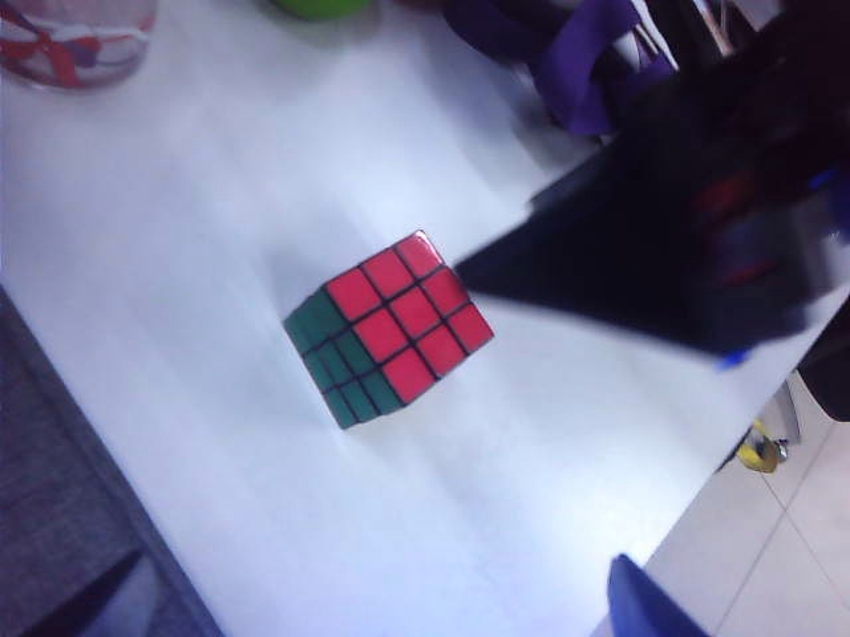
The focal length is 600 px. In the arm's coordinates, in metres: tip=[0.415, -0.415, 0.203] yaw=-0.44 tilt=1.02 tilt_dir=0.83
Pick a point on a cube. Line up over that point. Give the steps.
Cube: at (393, 324)
Spot straight below the gripper: (219, 586)
Offset right in the image ≈ 0.041 m
Offset up in the image ≈ 0.094 m
Image right, in the arm's axes = (cos(yaw), sin(yaw)) = (cos(-0.44), sin(-0.44)) = (0.905, -0.426)
Image up, in the arm's axes = (-sin(yaw), cos(yaw)) = (0.426, 0.905)
Move = offset right × image right + offset up × image up = 0.041 × (0.905, -0.426) + 0.094 × (0.426, 0.905) = (0.077, 0.068) m
Target = tip + move = (0.415, -0.415) + (0.077, 0.068) = (0.492, -0.347) m
Length of the move = √(0.077² + 0.068²) = 0.103 m
Lined up to begin with (within 0.02 m)? 0.103 ≥ 0.02, so no
